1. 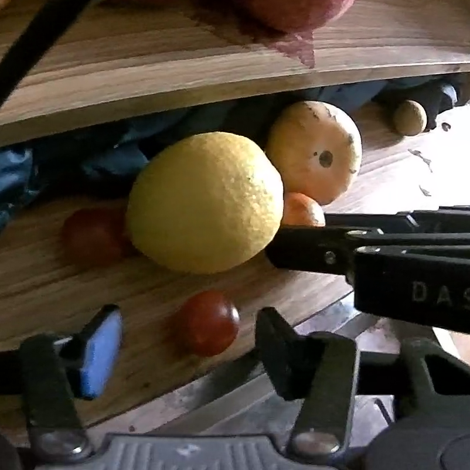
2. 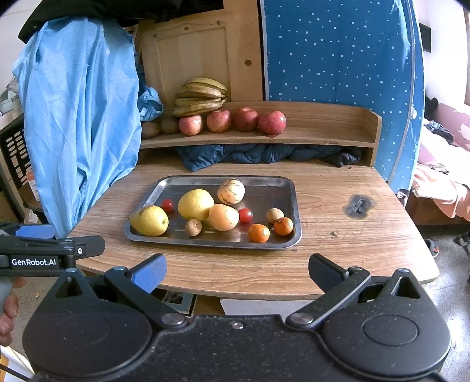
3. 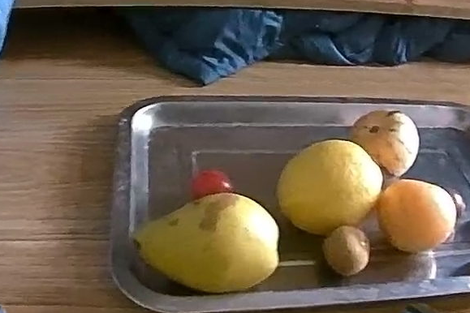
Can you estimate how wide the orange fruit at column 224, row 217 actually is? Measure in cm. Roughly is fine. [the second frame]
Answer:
5 cm
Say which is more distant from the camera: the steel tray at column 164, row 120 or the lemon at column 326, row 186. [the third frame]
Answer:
the steel tray
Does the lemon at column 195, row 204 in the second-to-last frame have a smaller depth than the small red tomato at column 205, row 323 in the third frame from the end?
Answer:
nope
